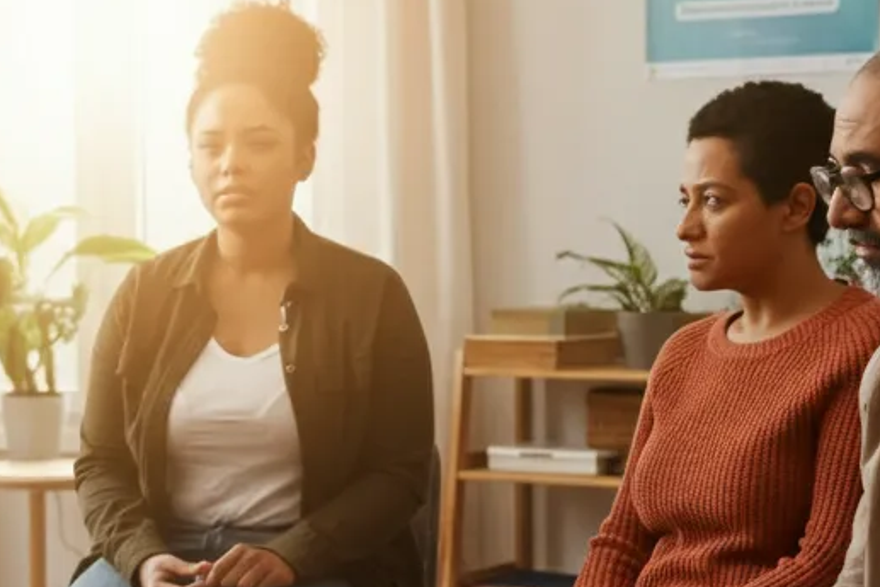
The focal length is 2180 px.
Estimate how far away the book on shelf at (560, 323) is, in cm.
452.7
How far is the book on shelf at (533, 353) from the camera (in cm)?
452.0
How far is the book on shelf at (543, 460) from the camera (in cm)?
456.2
